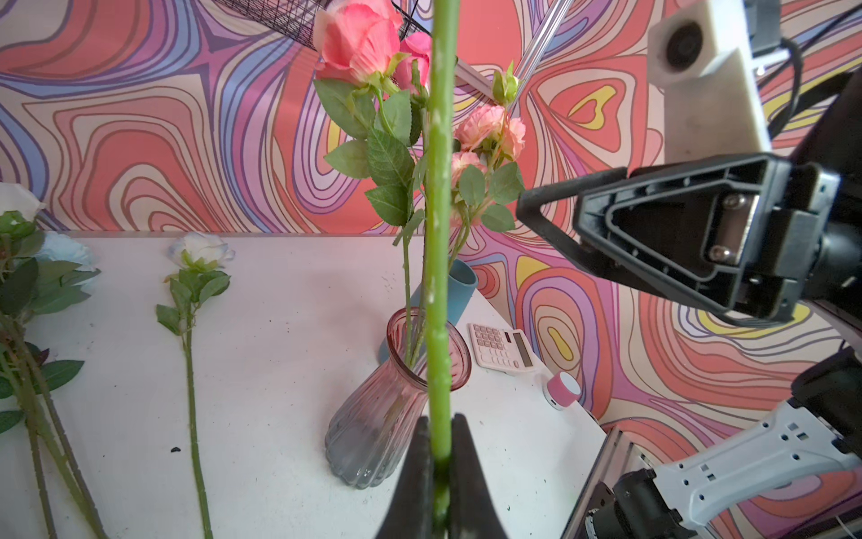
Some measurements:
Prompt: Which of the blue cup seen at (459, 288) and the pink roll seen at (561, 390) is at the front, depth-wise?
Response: The blue cup.

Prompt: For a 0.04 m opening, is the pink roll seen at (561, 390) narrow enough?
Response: No.

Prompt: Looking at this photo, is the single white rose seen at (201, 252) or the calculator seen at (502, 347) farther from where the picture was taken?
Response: The calculator.

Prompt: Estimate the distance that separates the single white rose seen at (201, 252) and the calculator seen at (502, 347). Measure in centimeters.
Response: About 61.5 cm.

